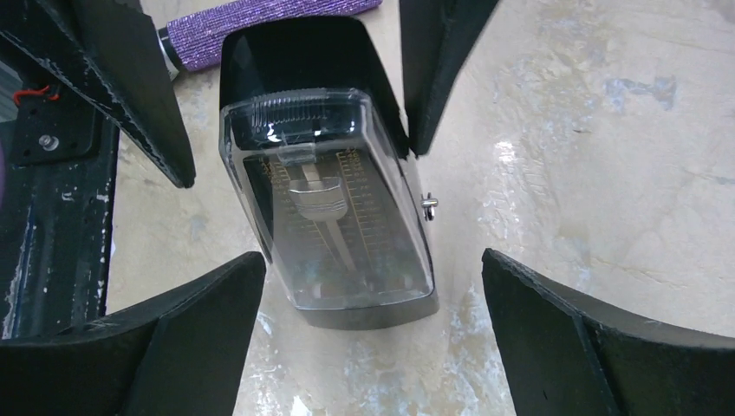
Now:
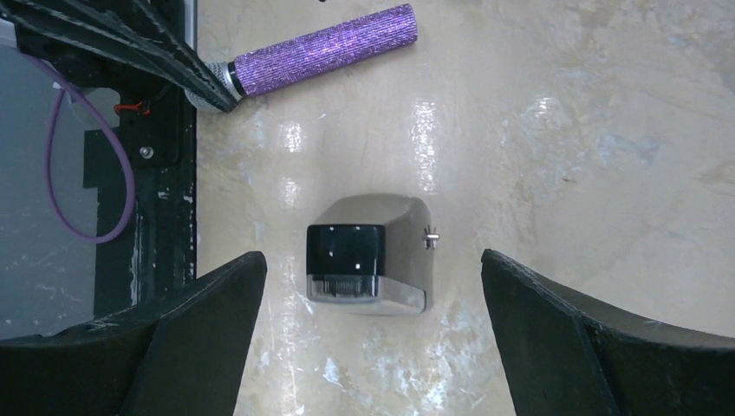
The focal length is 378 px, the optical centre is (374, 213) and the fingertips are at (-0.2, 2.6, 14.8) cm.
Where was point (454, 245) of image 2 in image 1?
[455, 220]
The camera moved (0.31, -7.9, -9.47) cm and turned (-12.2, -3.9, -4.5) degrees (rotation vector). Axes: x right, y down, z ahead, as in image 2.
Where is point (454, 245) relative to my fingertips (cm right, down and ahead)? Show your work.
In image 1: (455, 220)
Lens distortion: small
Corrected for the turn = (455, 220) rotated by (12.2, 3.9, 4.5) degrees = (486, 146)
Parallax in y = 146 − 245 = -99 px
Pixels from centre = 146 − 213 = -67 px
Depth = (focal length × move down − pixels from centre × move ahead) ÷ parallax = (378 × (-7.9) − (-67) × (-9.47)) ÷ (-99) = (-2986.2 − 634.49) ÷ (-99) = -3620.69 ÷ (-99) = 36.6 cm
Right of the camera = (x − centre x) × depth ÷ focal length = (454 − 374) × 36.6 ÷ 378 = 7.7 cm
Down from the camera = (y − centre y) × depth ÷ focal length = (245 − 213) × 36.6 ÷ 378 = 3.1 cm
Offset = (right, down, depth) − fingertips = (7.7, 3.1, 36.6) − (-0.2, 2.6, 14.8) = (7.9, 0.5, 21.8) cm
Between the fingers? no
